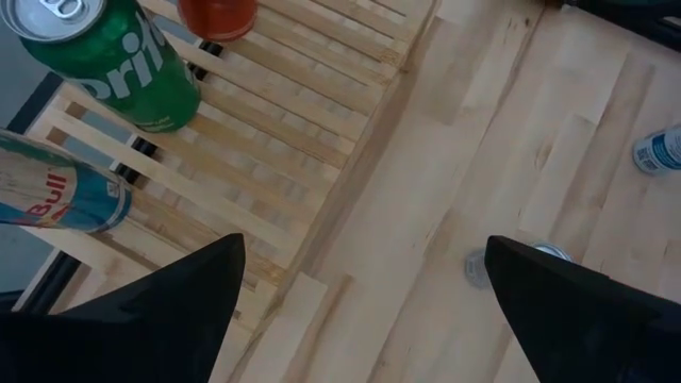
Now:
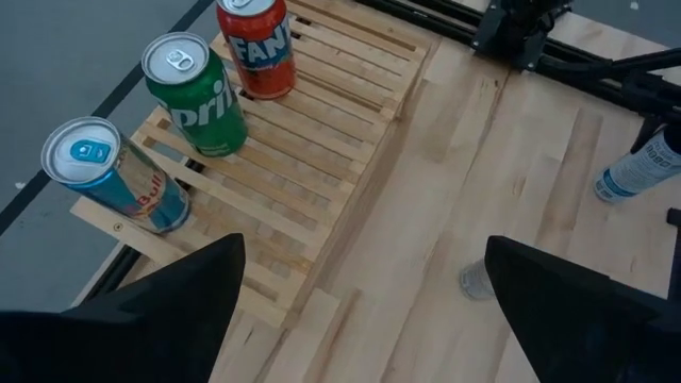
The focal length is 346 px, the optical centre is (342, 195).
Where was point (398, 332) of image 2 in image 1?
[392, 322]
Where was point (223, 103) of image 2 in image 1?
[148, 65]
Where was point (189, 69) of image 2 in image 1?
[78, 16]
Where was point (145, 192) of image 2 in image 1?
[35, 200]
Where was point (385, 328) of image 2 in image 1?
[378, 317]
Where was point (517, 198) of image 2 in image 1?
[540, 169]
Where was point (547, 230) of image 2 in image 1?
[571, 207]
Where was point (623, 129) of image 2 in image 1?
[678, 83]
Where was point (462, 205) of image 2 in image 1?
[474, 177]
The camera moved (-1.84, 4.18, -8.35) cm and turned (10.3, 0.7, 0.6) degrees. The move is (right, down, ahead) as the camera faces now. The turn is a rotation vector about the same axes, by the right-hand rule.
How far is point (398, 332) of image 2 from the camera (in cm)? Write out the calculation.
Same point in image 1: (392, 322)
Lens distortion: small
Corrected for the turn = (392, 322) rotated by (-10.3, -0.7, -0.6) degrees = (394, 398)
Parallax in y = 398 - 332 = 66 px
Pixels from centre = 398 - 195 = 203 px
Depth = (focal length · move down - pixels from centre · move ahead) / parallax = (346 · 4.18 - 203 · (-8.35)) / 66 = (1446.28 - (-1695.05)) / 66 = 3141.33 / 66 = 47.6 cm
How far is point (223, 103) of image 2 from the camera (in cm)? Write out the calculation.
Same point in image 1: (148, 65)
Lens distortion: small
Corrected for the turn = (148, 65) rotated by (-10.3, -0.7, -0.6) degrees = (151, 133)
Parallax in x = 151 - 223 = -72 px
Pixels from centre = 151 - 342 = -191 px
Depth = (focal length · move right - pixels from centre · move ahead) / parallax = (346 · (-1.84) - (-191) · (-8.35)) / (-72) = (-636.64 - 1594.85) / (-72) = -2231.49 / (-72) = 31.0 cm
